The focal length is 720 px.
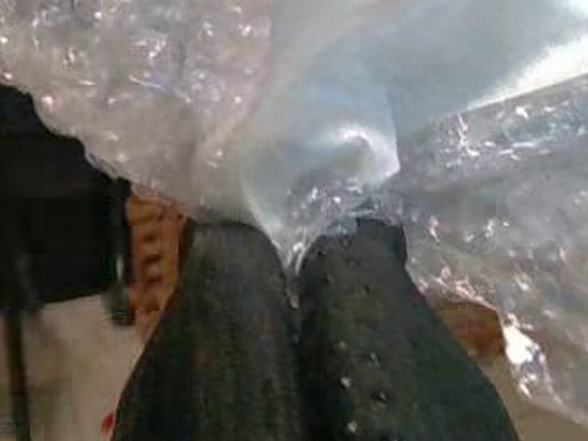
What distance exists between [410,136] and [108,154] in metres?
0.044

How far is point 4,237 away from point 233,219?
0.763 m

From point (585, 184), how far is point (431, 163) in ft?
0.081

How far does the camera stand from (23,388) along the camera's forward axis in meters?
0.808

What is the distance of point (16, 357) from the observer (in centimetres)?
79.8

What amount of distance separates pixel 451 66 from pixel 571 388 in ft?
0.171

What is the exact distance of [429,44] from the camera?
9.5cm

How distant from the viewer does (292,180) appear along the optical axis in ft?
0.304

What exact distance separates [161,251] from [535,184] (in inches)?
32.49

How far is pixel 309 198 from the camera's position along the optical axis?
94mm

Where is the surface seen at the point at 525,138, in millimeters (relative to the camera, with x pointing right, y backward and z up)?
(31, -101, 11)

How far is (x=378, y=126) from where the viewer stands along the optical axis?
95 millimetres

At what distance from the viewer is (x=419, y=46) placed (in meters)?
0.095

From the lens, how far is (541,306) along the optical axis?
110 millimetres

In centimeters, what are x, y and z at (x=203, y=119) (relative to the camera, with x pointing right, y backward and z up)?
(-1.2, -9.8, 1.4)

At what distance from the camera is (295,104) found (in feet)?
0.301

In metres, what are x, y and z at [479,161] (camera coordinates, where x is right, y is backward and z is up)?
(0.025, -0.101, 0.008)
